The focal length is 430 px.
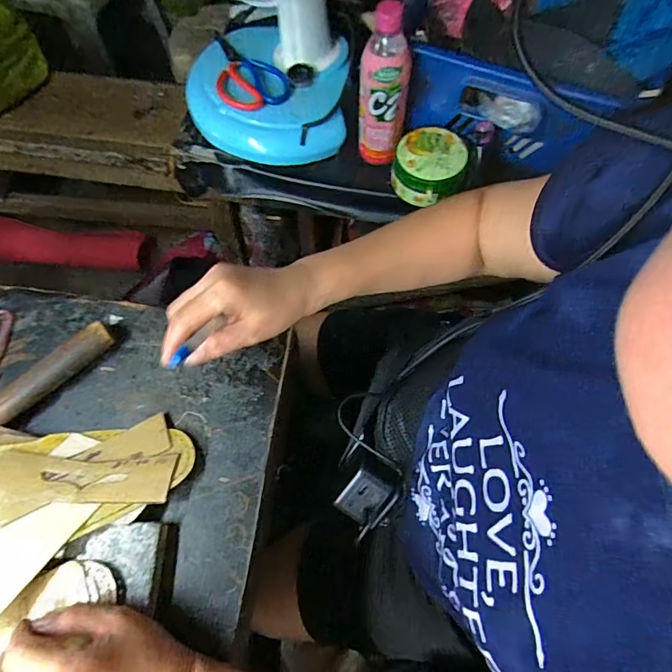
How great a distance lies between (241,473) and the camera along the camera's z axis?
376 millimetres

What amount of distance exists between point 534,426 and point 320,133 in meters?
0.515

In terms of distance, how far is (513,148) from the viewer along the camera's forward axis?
584 millimetres

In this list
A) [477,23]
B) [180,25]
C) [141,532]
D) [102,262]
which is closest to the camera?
[141,532]

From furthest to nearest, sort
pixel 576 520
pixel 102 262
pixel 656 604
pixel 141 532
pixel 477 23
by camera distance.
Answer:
1. pixel 102 262
2. pixel 477 23
3. pixel 141 532
4. pixel 576 520
5. pixel 656 604

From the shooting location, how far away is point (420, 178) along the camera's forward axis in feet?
1.855

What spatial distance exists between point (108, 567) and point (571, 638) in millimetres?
318

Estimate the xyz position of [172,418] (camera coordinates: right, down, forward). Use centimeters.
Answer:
(-15.1, 7.6, 39.3)

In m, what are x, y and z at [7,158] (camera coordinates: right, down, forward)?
(-0.733, -0.397, 0.952)

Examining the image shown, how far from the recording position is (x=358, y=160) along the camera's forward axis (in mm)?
641

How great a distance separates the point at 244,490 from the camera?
0.371 meters

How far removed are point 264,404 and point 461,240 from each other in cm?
23.5

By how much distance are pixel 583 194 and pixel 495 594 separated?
0.240 meters

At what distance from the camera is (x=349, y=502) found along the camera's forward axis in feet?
1.342

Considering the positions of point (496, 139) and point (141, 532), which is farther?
point (496, 139)

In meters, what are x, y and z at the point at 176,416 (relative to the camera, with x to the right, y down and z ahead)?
(-0.147, 0.074, 0.393)

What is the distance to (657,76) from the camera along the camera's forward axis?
0.483m

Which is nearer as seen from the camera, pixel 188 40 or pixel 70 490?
pixel 70 490

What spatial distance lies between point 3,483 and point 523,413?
0.394 m

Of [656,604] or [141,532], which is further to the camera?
[141,532]

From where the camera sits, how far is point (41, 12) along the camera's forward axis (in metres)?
1.363

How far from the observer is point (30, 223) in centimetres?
120.5

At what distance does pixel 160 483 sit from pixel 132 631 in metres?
0.102
